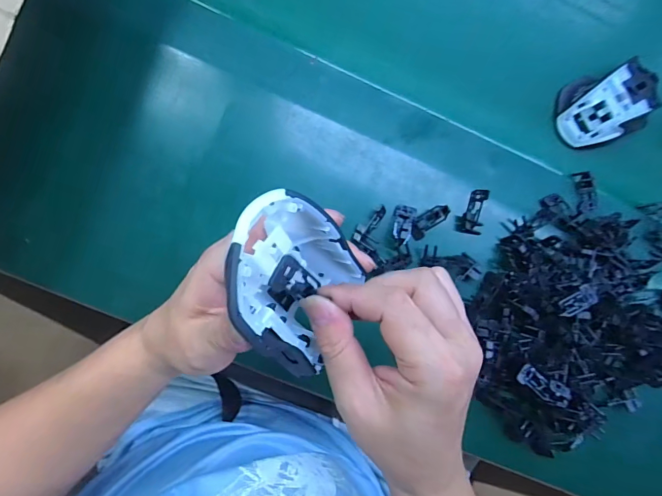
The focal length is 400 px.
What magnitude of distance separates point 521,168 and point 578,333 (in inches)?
6.97

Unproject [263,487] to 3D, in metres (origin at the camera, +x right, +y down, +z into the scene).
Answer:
(-0.055, 0.193, 0.321)

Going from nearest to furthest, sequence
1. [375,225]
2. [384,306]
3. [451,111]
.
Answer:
[384,306] < [375,225] < [451,111]

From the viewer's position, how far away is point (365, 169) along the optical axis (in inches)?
15.50

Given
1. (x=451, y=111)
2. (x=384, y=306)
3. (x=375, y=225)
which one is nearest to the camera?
(x=384, y=306)

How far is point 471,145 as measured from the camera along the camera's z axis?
0.412 m

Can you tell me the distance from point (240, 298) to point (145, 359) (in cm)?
13.2

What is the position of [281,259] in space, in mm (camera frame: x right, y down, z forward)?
(-26, 6, 206)

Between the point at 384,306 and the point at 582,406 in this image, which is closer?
the point at 384,306

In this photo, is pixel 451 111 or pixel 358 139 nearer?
pixel 358 139

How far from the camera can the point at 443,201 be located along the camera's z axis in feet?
1.310

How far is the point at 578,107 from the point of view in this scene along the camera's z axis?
0.416 m

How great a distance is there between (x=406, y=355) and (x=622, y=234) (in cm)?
34.4

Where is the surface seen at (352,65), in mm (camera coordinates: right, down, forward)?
(22, -187, 407)

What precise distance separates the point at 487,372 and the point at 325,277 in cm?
22.9

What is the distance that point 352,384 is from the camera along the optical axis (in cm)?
21.5

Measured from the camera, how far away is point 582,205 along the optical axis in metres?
0.420

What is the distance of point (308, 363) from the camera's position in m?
0.222

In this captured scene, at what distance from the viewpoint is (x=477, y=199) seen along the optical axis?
0.396 m

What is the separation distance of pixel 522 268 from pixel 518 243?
27 millimetres

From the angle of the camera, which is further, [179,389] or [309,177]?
[179,389]

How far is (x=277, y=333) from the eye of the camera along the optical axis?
0.203m

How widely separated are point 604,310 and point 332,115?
32.8 cm
